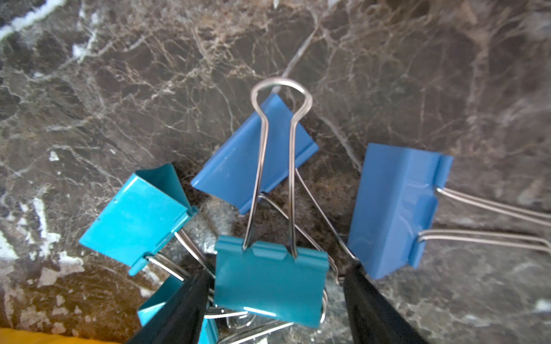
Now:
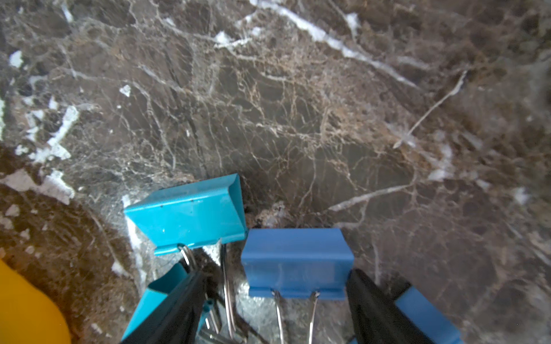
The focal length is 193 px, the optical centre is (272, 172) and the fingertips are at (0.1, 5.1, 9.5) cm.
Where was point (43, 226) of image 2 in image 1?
[83, 297]
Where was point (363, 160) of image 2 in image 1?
[256, 46]
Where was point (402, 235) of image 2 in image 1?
[342, 85]
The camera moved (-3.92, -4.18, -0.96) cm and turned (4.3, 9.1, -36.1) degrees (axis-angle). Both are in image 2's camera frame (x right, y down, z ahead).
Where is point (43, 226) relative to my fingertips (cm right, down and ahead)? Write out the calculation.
In image 1: (83, 297)
Lens distortion: small
Without the rotation = (83, 297) rotated by (-4.3, -9.1, 36.1) degrees = (-54, 163)
Parallax in x = -54 − 43 = -97 px
Pixels from centre = -54 − 272 = -326 px
Depth = (focal length × move right − pixels from centre × move ahead) / parallax = (193 × (-3.92) − (-326) × (-0.96)) / (-97) = (-756.56 − 312.96) / (-97) = -1069.52 / (-97) = 11.0 cm
Right of the camera ≈ -13.1 cm
Down from the camera ≈ 2.9 cm
Offset = (right, down, depth) − fingertips = (-13.1, 2.9, 11.0) − (0.1, 5.1, 9.5) = (-13.2, -2.2, 1.5) cm
Would the fingertips close on that exact spot? no
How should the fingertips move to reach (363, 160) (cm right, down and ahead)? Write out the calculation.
In image 1: (256, 46)
Lens distortion: small
Without the rotation = (256, 46) rotated by (-4.3, -9.1, 36.1) degrees = (298, 70)
Parallax in y = 70 − 160 = -90 px
Pixels from centre = 70 − 172 = -102 px
Depth = (focal length × move down − pixels from centre × move ahead) / parallax = (193 × (-4.18) − (-102) × (-0.96)) / (-90) = (-806.74 − 97.92) / (-90) = -904.66 / (-90) = 10.1 cm
Right of the camera = (x − centre x) × depth / focal length = (363 − 272) × 10.1 / 193 = 4.8 cm
Down from the camera = (y − centre y) × depth / focal length = (160 − 172) × 10.1 / 193 = -0.6 cm
Offset = (right, down, depth) − fingertips = (4.8, -0.6, 10.1) − (0.1, 5.1, 9.5) = (4.7, -5.7, 0.6) cm
Would the fingertips close on that exact spot? no
